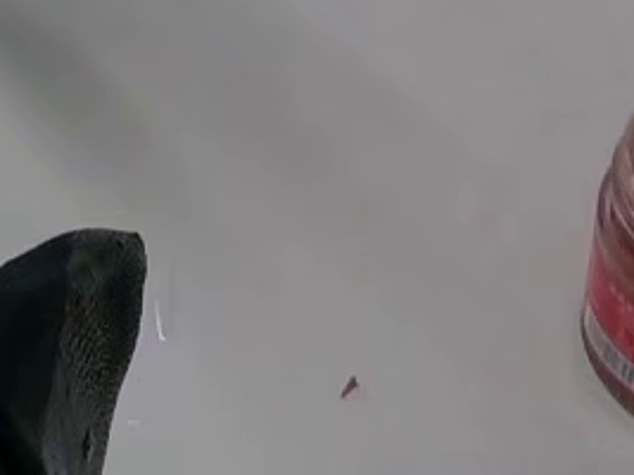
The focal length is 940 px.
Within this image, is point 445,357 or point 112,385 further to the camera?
point 445,357

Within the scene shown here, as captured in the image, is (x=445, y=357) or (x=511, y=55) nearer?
(x=445, y=357)

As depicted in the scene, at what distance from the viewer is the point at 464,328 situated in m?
0.26

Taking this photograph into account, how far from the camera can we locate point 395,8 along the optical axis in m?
0.34

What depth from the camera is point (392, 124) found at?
30.5 centimetres

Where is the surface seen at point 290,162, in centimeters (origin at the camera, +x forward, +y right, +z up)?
(30.2, -0.8, 2.4)

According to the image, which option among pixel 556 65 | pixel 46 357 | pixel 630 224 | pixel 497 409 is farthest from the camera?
pixel 556 65

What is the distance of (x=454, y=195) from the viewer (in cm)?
28.7

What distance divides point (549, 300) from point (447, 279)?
30mm

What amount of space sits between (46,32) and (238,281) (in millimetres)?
144

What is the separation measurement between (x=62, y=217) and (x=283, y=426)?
0.10 m

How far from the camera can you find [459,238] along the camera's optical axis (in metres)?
0.28

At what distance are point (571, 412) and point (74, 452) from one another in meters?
0.19

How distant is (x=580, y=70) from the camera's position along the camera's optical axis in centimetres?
30.7

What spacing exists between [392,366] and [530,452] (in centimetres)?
4.3

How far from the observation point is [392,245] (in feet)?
0.92

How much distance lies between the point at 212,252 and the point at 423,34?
0.362 ft

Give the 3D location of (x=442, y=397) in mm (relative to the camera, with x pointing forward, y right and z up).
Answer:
(253, 34, -43)

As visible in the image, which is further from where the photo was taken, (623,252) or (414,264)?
(414,264)

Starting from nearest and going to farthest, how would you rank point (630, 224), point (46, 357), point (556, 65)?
1. point (46, 357)
2. point (630, 224)
3. point (556, 65)

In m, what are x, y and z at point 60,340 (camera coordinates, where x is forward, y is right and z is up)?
(0.078, -0.021, -0.008)

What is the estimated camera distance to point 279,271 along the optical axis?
28.1 centimetres

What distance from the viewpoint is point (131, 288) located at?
0.10m
